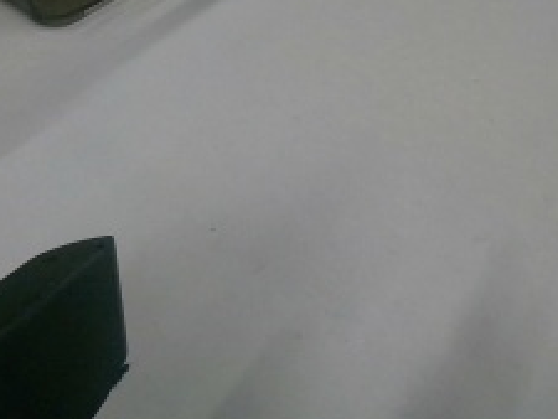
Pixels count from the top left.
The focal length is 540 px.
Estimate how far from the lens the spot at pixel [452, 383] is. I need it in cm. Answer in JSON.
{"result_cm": 13.2}
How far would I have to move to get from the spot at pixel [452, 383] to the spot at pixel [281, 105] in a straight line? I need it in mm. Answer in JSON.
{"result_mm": 106}
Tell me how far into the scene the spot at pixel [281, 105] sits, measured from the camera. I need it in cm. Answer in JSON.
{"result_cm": 18.7}
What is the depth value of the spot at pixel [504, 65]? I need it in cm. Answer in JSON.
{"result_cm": 20.7}
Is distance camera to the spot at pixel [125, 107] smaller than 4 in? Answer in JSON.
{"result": false}
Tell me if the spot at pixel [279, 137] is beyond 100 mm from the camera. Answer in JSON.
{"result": true}
